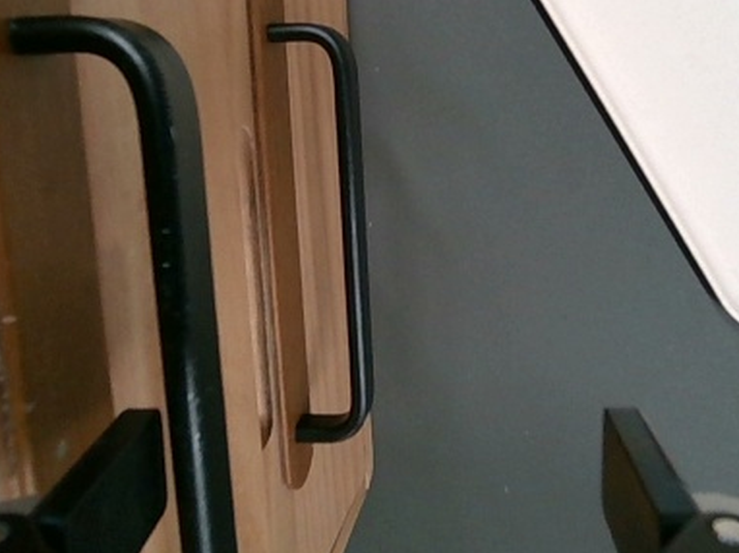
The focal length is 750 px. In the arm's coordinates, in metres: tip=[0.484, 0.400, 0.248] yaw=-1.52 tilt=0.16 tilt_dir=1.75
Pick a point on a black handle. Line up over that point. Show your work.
Black handle: at (316, 428)
Going straight down, the gripper lands at: (480, 192)
Offset right in the image ≈ -0.057 m
Offset up in the image ≈ -0.072 m
Image right, in the arm's axes = (cos(yaw), sin(yaw)) = (cos(-1.52), sin(-1.52)) = (0.051, -0.999)
Image up, in the arm's axes = (-sin(yaw), cos(yaw)) = (0.999, 0.051)
Move = offset right × image right + offset up × image up = -0.057 × (0.051, -0.999) + (-0.072) × (0.999, 0.051) = (-0.075, 0.053) m
Target = tip + move = (0.484, 0.400) + (-0.075, 0.053) = (0.409, 0.453) m
Distance to move = √((-0.075)² + 0.053²) = 0.092 m
Lined up before the move (within 0.02 m)? 0.092 ≥ 0.02, so no
